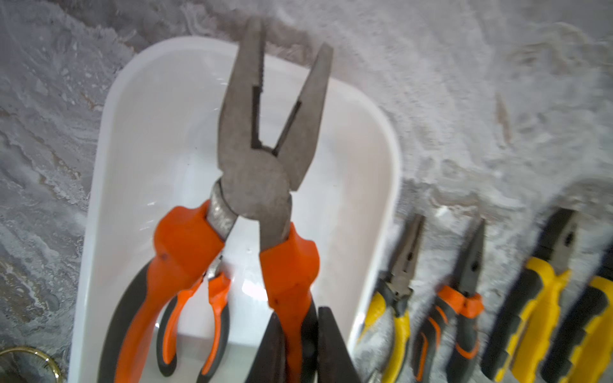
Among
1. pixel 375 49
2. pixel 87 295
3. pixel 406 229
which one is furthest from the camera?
pixel 406 229

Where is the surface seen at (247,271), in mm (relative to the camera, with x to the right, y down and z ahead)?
(-47, 63, 191)

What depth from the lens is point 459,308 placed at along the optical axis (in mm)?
202

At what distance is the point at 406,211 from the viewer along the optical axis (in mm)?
199

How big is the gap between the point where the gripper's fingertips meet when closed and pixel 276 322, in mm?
19

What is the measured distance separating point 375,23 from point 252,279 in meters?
0.23

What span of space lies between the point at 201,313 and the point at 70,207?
0.13 m

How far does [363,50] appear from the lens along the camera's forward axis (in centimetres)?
17.7

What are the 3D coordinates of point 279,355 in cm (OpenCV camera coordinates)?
(-0.7, 4.6, 6.6)

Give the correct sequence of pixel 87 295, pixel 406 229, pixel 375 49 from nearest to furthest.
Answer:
pixel 87 295, pixel 375 49, pixel 406 229

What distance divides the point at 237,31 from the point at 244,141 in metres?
0.14

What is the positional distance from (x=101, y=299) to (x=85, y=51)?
16.6 centimetres

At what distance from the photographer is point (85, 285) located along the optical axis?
11.7 cm

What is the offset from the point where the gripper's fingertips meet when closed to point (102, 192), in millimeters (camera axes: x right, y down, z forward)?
(-105, -52, 18)

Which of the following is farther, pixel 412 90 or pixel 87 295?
pixel 412 90

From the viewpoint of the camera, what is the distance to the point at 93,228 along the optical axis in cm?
11.5

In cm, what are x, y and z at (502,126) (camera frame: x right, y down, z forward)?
(18.5, -6.0, 19.7)

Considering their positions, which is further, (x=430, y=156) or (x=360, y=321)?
(x=430, y=156)

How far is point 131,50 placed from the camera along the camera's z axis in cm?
16.1

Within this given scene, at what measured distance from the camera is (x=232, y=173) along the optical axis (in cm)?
7.6

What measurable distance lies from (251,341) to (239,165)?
0.19 meters

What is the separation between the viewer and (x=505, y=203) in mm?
209

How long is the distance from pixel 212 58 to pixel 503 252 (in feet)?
0.98

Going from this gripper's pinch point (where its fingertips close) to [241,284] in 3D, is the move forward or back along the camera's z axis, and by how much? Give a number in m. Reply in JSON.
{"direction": "forward", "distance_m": 0.096}

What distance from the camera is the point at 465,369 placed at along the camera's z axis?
0.690ft

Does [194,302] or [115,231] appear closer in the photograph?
[115,231]

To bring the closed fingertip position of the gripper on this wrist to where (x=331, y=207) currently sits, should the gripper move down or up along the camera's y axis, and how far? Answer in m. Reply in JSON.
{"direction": "up", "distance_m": 0.041}
